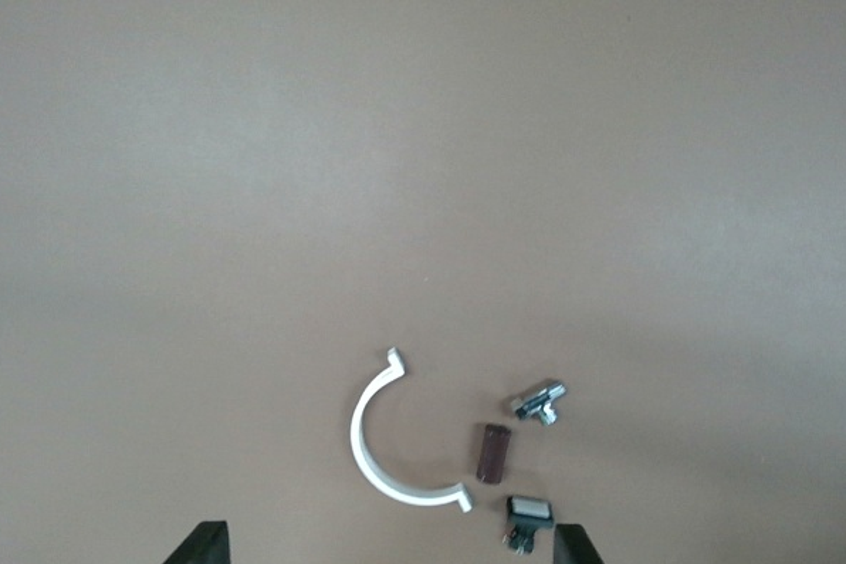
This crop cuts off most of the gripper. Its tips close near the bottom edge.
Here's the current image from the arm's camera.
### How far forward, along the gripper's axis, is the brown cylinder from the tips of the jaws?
424 millimeters

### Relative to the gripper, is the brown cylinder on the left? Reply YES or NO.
NO

